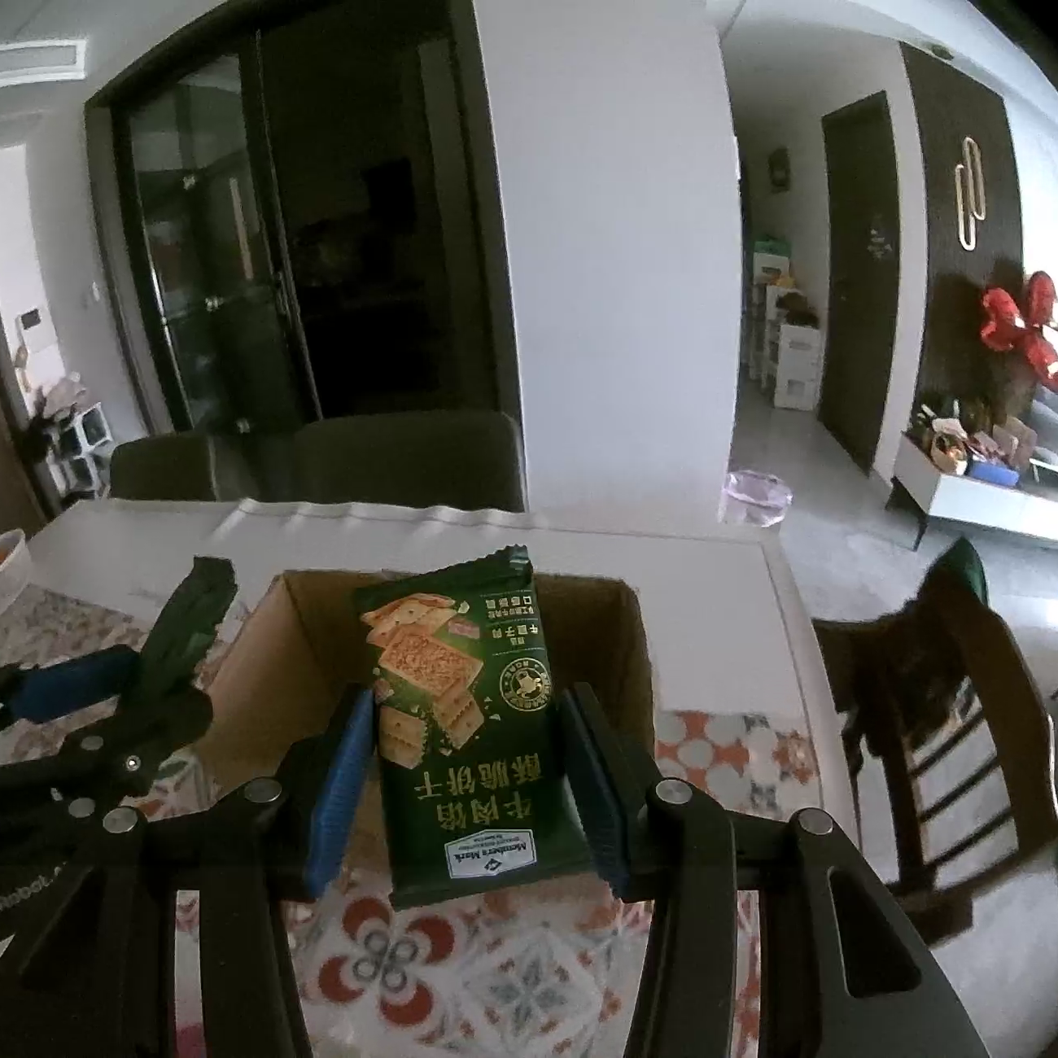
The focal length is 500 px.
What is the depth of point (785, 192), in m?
2.389
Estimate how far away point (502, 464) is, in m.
0.661
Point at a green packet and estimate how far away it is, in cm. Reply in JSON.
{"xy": [470, 762], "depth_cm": 10.3}
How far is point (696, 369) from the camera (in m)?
1.129
